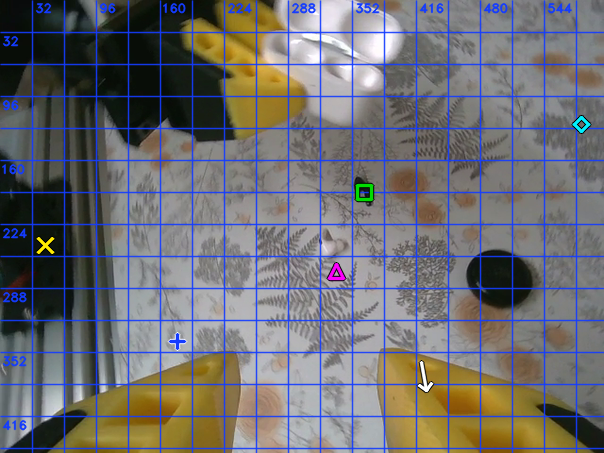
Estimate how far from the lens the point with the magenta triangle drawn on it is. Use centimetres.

approximately 34.3 cm

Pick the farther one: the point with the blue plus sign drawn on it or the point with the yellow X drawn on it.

the point with the yellow X drawn on it

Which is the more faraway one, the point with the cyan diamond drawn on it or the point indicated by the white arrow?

the point with the cyan diamond drawn on it

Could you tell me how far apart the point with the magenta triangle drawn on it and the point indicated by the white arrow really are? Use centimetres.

approximately 27.5 cm

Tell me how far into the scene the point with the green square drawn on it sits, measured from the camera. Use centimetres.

approximately 37.7 cm

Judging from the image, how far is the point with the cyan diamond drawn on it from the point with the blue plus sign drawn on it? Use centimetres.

approximately 45.5 cm

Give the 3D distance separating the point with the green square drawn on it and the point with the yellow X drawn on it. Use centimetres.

approximately 34.5 cm

